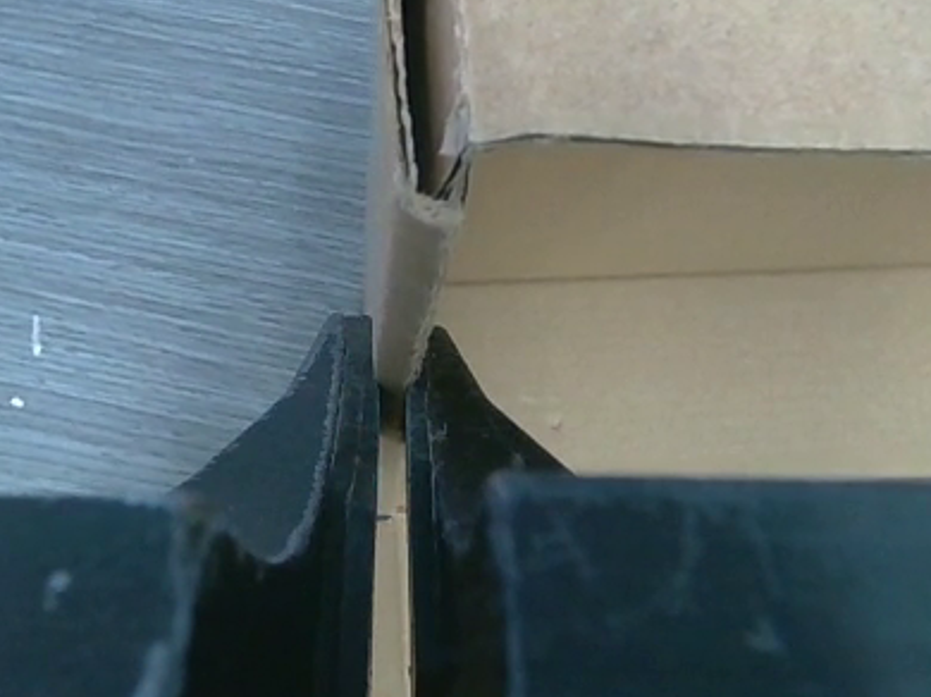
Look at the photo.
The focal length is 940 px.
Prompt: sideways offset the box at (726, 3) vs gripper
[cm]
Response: right by 4.8cm

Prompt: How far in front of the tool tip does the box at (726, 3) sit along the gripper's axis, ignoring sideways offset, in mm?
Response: 27mm

